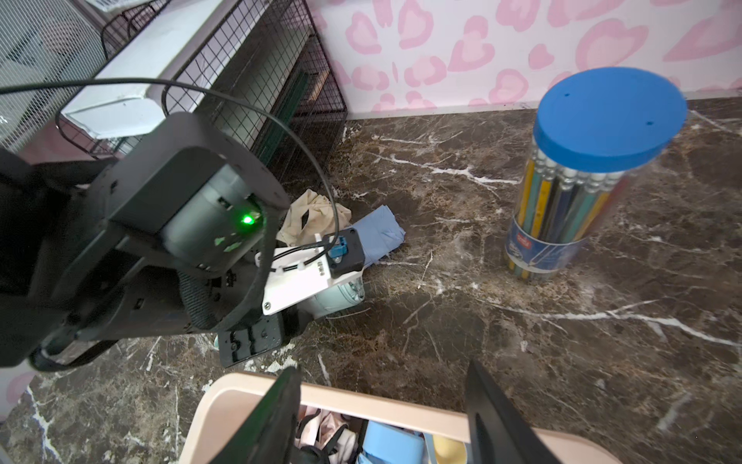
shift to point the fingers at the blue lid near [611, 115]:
0.133 meters to the right; 0.078 meters up
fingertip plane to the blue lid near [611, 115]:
0.099 meters
